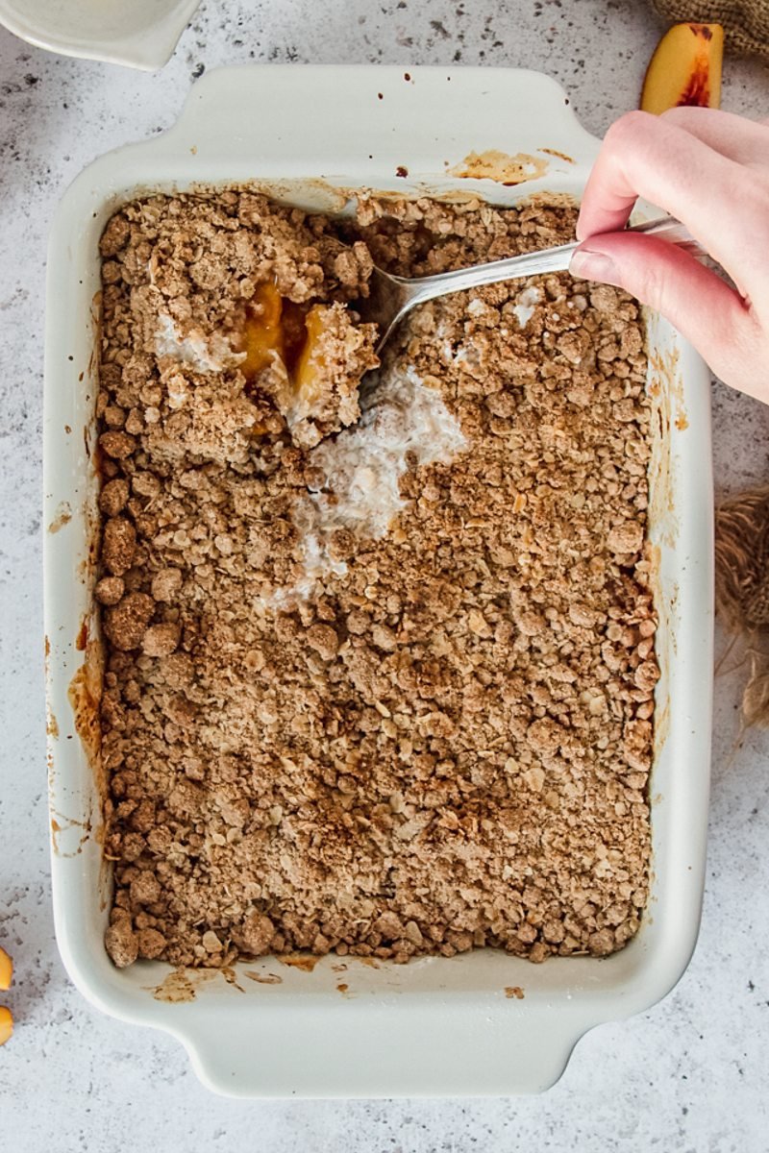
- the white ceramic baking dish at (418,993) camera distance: 56.4 centimeters.
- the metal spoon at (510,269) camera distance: 56.1 centimeters.
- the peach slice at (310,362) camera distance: 57.1 centimeters.
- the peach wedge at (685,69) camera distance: 59.4 centimeters.
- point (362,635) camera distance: 58.1 centimeters.
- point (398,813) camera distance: 58.1 centimeters.
